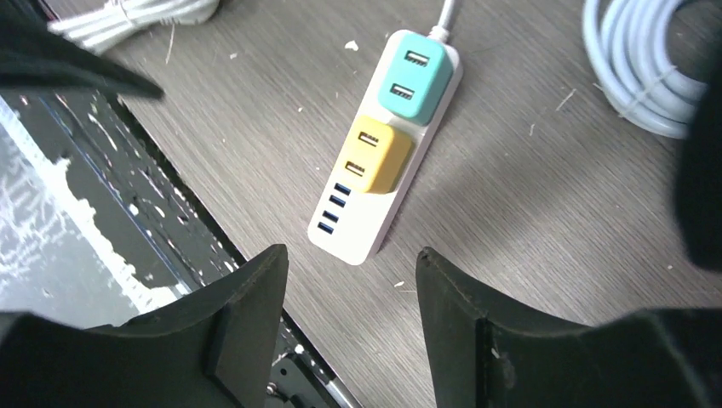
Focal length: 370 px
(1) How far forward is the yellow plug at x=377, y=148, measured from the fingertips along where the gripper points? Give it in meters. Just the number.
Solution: 0.071
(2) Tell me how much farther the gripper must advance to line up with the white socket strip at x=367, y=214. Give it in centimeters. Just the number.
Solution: 7.7
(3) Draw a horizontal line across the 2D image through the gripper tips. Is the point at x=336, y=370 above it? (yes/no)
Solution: No
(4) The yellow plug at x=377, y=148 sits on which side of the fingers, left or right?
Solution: right
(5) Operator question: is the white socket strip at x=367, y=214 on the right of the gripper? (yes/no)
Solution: Yes
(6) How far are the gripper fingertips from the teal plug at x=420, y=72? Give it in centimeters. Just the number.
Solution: 10.3
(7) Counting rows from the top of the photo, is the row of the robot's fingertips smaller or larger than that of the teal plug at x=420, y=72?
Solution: Larger
